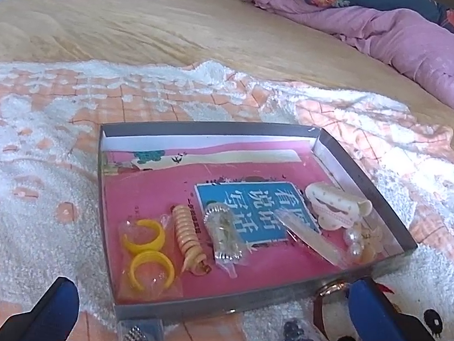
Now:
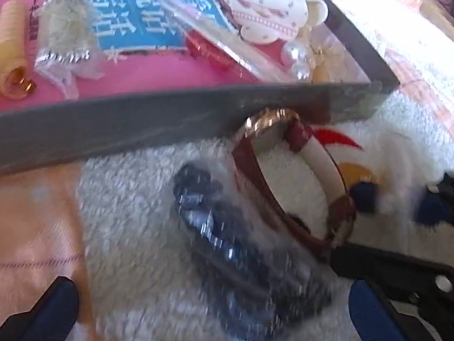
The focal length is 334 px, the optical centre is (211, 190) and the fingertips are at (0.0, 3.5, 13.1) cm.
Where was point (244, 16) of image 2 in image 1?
[320, 209]
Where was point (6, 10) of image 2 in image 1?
[180, 213]
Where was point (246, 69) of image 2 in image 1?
[324, 258]
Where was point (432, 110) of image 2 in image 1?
[447, 251]
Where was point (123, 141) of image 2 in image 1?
[263, 303]
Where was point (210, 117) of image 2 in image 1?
[306, 290]
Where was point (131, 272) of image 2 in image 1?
out of view
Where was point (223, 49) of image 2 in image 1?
[311, 246]
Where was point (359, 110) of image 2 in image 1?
[392, 267]
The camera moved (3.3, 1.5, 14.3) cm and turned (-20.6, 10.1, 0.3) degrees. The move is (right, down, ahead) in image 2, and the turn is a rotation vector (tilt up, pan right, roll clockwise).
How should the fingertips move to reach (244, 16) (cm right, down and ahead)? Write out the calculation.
In image 1: (320, 209)
Lens distortion: too large to triangulate
Depth by eye ≈ 21.4 cm
Right of the camera ≈ 2.3 cm
Down from the camera ≈ -12.4 cm
Offset = (right, down, depth) - fingertips = (2.3, -12.4, 21.4) - (0.0, 3.5, 13.1) = (2.3, -15.9, 8.3) cm
Between the fingers? no
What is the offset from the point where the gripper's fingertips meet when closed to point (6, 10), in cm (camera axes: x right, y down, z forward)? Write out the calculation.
In image 1: (180, 213)
Lens distortion: too large to triangulate
Depth by eye ≈ 14.1 cm
Right of the camera ≈ -11.5 cm
Down from the camera ≈ -10.1 cm
Offset = (right, down, depth) - fingertips = (-11.5, -10.1, 14.1) - (0.0, 3.5, 13.1) = (-11.5, -13.6, 1.0) cm
Between the fingers? no
